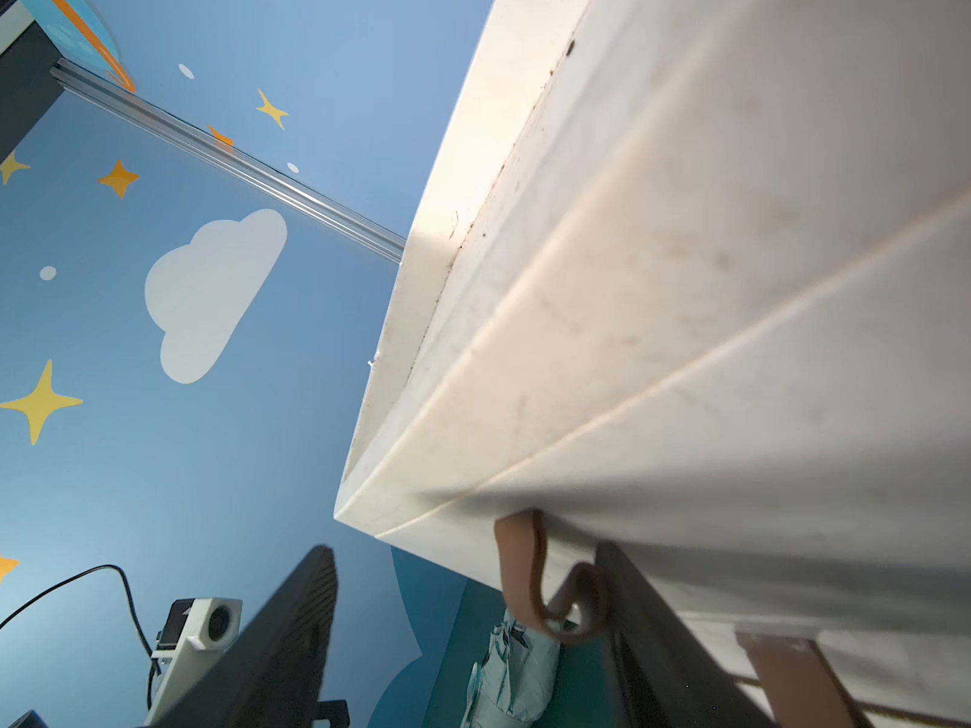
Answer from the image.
> does the gripper need to shift right to line up with the pale green folded umbrella at <511, 676>
Format: JSON
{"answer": true}
> If the hand keeps moving straight where it points, how far until the fingertips are level with the pale green folded umbrella at <511, 676> in mm? Format: JSON
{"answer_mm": 139}
> In the wrist camera, up or down from the end effector centerline, how far is the pale green folded umbrella at <511, 676> in mm? Format: JSON Use signs: + is up.
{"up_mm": -314}
